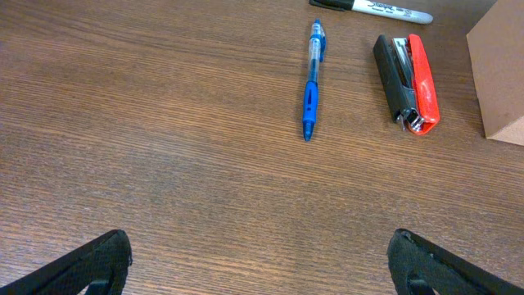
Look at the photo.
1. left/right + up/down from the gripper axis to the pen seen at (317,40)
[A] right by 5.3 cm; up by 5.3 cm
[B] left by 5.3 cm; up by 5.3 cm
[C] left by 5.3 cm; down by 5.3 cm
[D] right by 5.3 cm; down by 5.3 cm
A
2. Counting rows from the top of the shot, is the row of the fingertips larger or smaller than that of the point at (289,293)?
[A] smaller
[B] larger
A
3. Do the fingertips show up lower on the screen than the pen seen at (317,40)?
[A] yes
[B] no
A
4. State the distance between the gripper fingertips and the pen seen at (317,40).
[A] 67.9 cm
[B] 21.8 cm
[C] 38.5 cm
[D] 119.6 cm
B
